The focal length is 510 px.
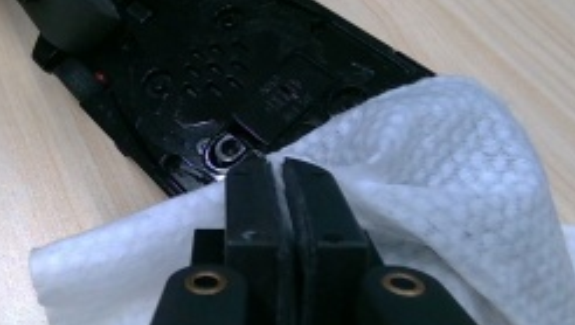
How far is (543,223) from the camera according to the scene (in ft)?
0.314

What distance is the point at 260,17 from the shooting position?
0.145 m

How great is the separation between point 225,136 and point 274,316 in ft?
0.215

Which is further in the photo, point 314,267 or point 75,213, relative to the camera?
point 75,213

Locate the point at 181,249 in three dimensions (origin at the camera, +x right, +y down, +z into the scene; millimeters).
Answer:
(-19, 15, 89)

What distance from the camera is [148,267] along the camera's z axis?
0.297 feet

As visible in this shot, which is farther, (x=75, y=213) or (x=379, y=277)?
(x=75, y=213)

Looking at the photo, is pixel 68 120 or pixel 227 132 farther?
pixel 68 120

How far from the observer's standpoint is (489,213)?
93mm

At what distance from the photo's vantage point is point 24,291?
0.131 meters

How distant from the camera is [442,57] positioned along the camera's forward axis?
0.619 feet

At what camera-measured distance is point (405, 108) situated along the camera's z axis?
10.0cm

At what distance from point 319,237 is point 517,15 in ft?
0.556

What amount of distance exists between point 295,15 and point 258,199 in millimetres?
79

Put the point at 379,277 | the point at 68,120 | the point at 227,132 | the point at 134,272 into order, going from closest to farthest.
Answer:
the point at 379,277 < the point at 134,272 < the point at 227,132 < the point at 68,120

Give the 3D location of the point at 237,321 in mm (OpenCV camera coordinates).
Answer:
(-6, 19, 60)

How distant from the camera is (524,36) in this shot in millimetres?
198

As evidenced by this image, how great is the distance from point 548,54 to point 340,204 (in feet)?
0.486

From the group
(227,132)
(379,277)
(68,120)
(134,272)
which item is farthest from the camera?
(68,120)

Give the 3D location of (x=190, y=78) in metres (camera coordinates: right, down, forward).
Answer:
(-0.027, -0.023, 0.137)

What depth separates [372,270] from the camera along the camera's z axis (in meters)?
0.071

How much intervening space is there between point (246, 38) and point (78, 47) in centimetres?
4.7
